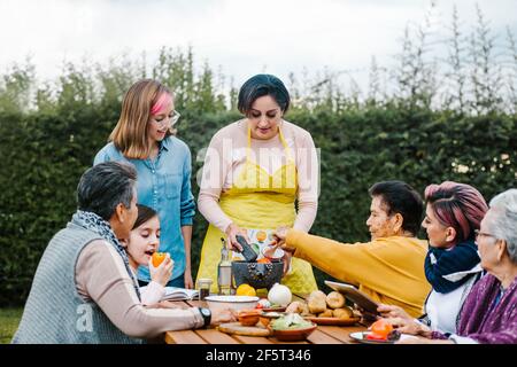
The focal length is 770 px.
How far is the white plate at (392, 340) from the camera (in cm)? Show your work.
Endpoints: (349, 333), (405, 337)
Actual size ≈ 20.0 cm
Size in pixels = √((405 − 349)² + (337 − 333)²) = 56 px
Distance from the camera = focal length × actual size ÷ size in pixels = 770 × 20.0 ÷ 56 = 275.0 cm
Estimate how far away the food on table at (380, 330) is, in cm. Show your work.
Endpoints: (368, 329), (394, 329)
Actual size ≈ 9.0 cm
Size in pixels = 394 − 368 = 26 px
Distance from the camera = focal length × actual size ÷ size in pixels = 770 × 9.0 ÷ 26 = 266.5 cm
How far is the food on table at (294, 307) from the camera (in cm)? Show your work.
Endpoints: (285, 309), (304, 309)
Actual size ≈ 8.3 cm
Size in pixels = 304 − 285 = 19 px
Distance from the camera = focal length × actual size ÷ size in pixels = 770 × 8.3 ÷ 19 = 336.4 cm
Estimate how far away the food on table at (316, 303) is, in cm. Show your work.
Endpoints: (316, 290), (316, 313)
Actual size ≈ 9.8 cm
Size in pixels = 313 − 290 = 23 px
Distance from the camera = focal length × actual size ÷ size in pixels = 770 × 9.8 ÷ 23 = 328.1 cm
